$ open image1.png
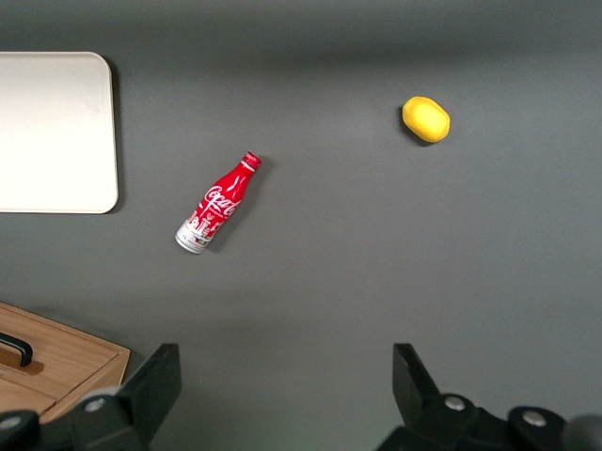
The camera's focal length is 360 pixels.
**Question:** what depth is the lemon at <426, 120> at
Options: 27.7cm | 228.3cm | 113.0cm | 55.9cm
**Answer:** 55.9cm

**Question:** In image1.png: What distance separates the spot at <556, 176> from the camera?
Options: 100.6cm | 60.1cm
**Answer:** 60.1cm

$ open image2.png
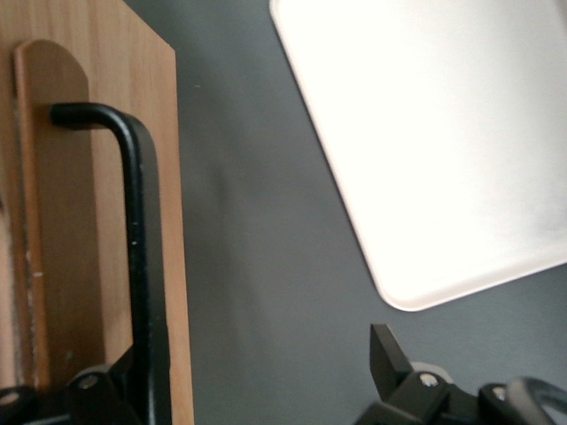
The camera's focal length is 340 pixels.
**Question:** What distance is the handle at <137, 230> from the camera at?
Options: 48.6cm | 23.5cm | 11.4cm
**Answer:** 11.4cm

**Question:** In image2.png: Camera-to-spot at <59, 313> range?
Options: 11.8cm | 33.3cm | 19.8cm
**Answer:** 11.8cm

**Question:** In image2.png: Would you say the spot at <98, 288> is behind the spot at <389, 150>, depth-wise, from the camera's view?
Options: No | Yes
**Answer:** No

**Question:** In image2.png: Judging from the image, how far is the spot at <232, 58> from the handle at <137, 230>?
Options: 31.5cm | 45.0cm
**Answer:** 31.5cm

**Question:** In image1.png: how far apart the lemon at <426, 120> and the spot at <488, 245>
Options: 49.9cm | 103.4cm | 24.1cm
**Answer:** 24.1cm

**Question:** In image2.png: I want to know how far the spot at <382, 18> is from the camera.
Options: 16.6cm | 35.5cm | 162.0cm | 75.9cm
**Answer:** 35.5cm

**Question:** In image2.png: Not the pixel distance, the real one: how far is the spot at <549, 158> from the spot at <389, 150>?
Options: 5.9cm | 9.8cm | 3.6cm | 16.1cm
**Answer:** 16.1cm

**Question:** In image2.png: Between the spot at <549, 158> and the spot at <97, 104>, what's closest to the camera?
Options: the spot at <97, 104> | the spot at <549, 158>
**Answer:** the spot at <97, 104>

